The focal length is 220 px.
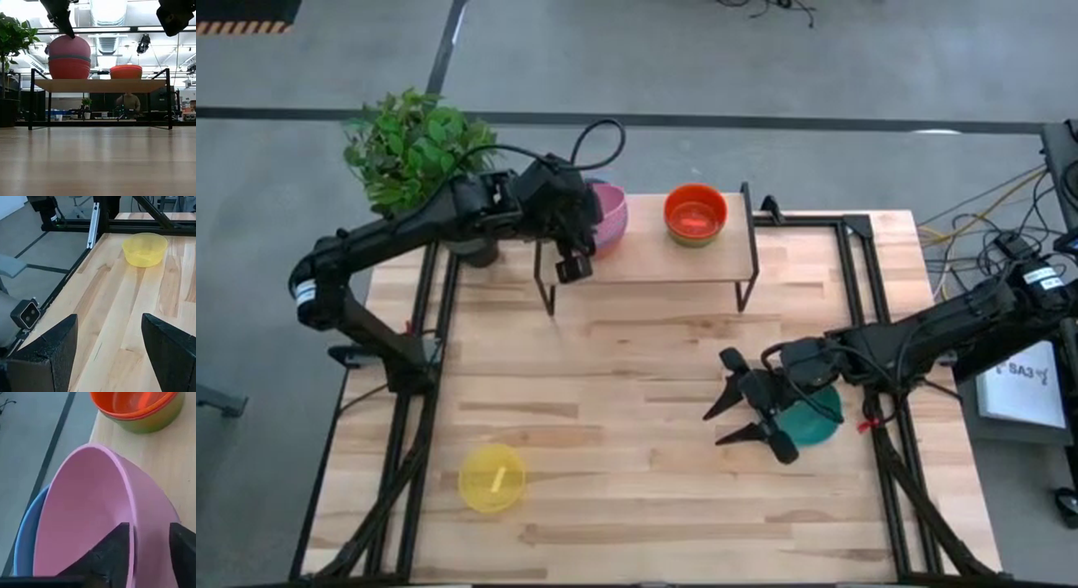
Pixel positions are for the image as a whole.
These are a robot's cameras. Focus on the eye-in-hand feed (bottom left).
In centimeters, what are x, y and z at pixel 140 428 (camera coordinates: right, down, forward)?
(5.3, -7.6, 26.4)

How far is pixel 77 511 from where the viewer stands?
8.91 inches

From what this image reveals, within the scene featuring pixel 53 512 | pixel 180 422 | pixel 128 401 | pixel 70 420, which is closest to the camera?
pixel 53 512

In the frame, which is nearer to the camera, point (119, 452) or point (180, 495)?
point (180, 495)

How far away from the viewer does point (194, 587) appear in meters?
0.069

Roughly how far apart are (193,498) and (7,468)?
1.989m

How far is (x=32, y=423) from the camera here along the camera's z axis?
2.017 m

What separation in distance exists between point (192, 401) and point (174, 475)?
101mm

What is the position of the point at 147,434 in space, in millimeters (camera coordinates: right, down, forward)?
(66, -74, 284)

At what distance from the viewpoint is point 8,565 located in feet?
5.551

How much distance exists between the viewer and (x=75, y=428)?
1.752 meters

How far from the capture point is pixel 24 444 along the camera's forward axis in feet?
6.519

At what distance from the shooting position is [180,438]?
0.259 meters

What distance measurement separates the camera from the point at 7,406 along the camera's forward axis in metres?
2.267

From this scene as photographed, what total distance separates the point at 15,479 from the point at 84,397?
2.878 ft

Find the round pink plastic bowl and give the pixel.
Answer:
[104,522]

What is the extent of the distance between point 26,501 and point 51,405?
2.770ft

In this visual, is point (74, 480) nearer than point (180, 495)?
Yes
